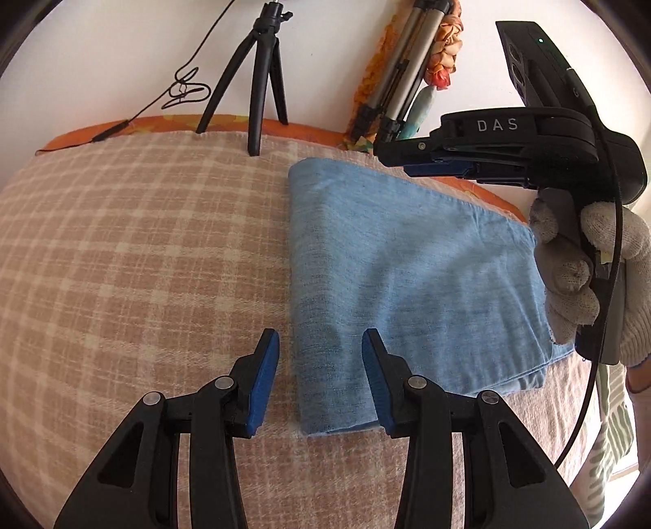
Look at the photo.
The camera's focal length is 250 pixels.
The spot at (237, 416) appears at a camera distance of 0.064 m.
From the lens, the spot at (385, 226) is about 0.203 m away.
The depth of the spot at (195, 194) exceeds that of the spot at (463, 336) by 0.026 m.
The spot at (363, 171) sits 0.232 m from the camera.
Comparing the spot at (460, 145) and the spot at (201, 287), the more distant object is the spot at (201, 287).
A string stretched from the spot at (385, 226) to the spot at (201, 287) would measure 0.150 m.
